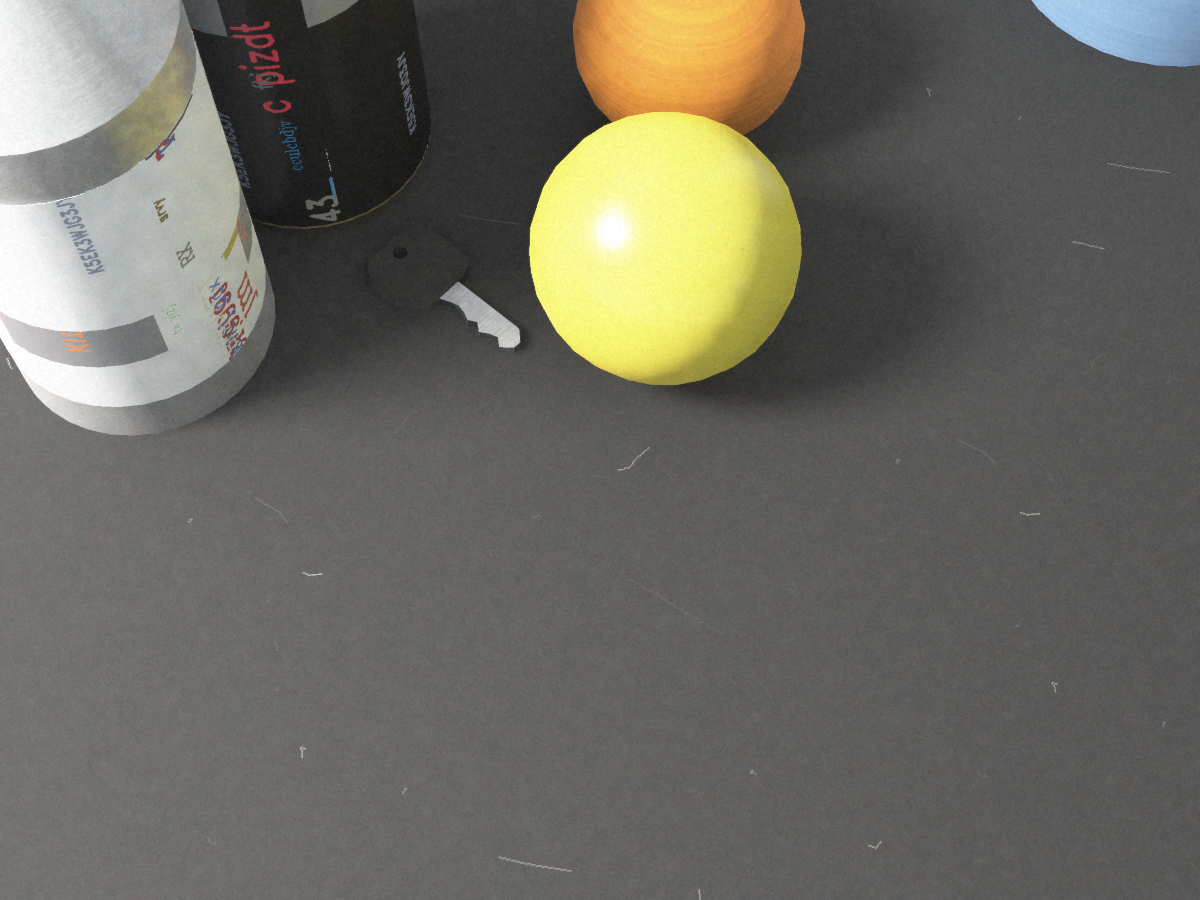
Operator: Depth of the spot at (x=789, y=430) from the viewer? Measure in cm. Return JSON.
Robot: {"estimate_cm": 47.4}
Operator: Camera-to-ball at (x=665, y=248) range? Measure in cm. Return JSON.
Robot: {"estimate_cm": 42.7}
Operator: How far from the camera would you say the spot at (x=682, y=223) is? Measure in cm. Return JSON.
Robot: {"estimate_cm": 42.7}
Operator: the spot at (x=182, y=177) further from lens than the spot at (x=424, y=28)
Return JSON.
Robot: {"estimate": false}
Operator: Range to the spot at (x=179, y=144)? Measure in cm. Return JSON.
Robot: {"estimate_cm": 40.2}
Operator: the spot at (x=1135, y=296) further than 20 cm from cam
Return JSON.
Robot: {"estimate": true}
